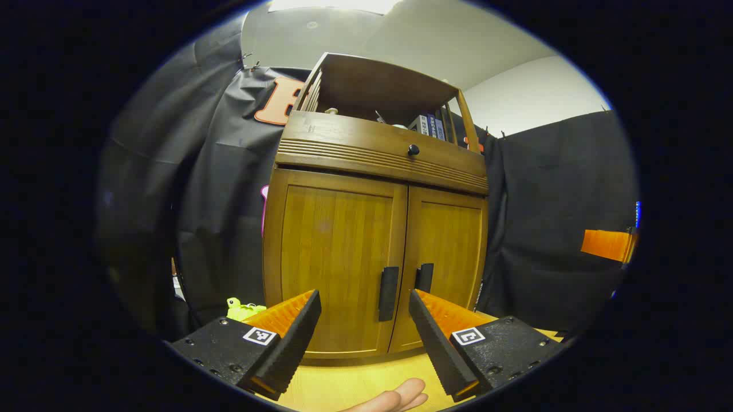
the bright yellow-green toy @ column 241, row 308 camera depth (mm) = 330
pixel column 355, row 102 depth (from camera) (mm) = 685
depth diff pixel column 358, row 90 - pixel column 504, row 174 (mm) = -358
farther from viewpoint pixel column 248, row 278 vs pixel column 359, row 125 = pixel column 248, row 278
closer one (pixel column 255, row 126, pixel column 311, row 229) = pixel column 311, row 229
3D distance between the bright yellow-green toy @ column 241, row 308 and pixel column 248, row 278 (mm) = 242
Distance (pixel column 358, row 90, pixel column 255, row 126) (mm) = 447
